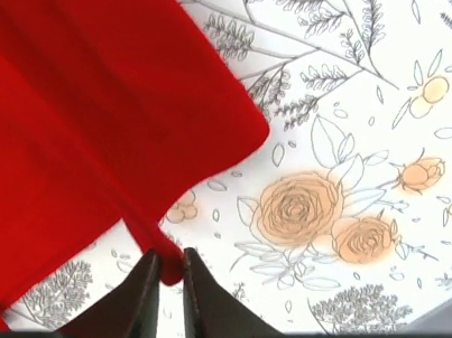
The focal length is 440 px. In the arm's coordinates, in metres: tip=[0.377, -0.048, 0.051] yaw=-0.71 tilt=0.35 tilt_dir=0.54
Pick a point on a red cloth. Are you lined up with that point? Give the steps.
Red cloth: at (20, 96)
Where the gripper would land: (160, 199)
Error right in the picture ≈ -0.048 m
Error up in the picture ≈ 0.045 m
Picture right, in the arm's axes = (cos(yaw), sin(yaw)) = (cos(-0.71), sin(-0.71)) = (0.758, -0.652)
Picture up, in the arm's axes = (-sin(yaw), cos(yaw)) = (0.652, 0.758)
Move = error right × picture right + error up × picture up = -0.048 × (0.758, -0.652) + 0.045 × (0.652, 0.758) = (-0.007, 0.065) m
New position = tip + move = (0.377, -0.048) + (-0.007, 0.065) = (0.370, 0.017) m
Length of the move = √((-0.007)² + 0.065²) = 0.065 m
Lined up (within 0.02 m)? 0.065 ≥ 0.02, so no
